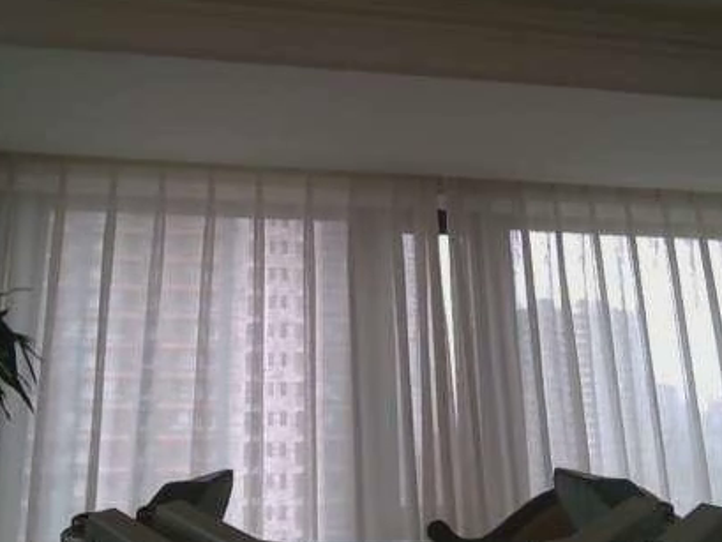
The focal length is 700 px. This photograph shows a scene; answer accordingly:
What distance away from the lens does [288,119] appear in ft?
7.65

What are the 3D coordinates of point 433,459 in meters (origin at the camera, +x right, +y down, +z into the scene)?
(0.273, 0.709, 2.570)

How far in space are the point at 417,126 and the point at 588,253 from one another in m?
1.06

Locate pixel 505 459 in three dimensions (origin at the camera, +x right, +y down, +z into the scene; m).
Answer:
(0.557, 0.724, 2.625)

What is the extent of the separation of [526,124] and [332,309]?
97.6 cm

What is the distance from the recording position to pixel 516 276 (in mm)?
2893

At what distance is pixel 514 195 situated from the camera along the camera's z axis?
302.0 cm

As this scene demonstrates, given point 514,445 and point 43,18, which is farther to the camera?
point 514,445

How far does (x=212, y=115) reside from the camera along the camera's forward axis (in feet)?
7.55

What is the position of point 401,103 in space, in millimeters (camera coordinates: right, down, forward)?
(129, -525, 2231)

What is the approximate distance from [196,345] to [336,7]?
1.26m

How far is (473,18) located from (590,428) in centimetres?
160.5

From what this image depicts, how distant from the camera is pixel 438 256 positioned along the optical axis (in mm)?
2852

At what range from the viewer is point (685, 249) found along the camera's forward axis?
3057 millimetres

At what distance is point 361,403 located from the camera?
2586mm

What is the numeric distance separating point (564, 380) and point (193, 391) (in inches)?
57.10

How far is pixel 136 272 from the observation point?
2.61 meters

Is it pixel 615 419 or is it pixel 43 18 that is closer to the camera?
pixel 43 18

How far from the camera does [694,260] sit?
3.04 m

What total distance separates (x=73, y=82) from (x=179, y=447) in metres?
1.24

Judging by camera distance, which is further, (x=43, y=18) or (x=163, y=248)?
(x=163, y=248)
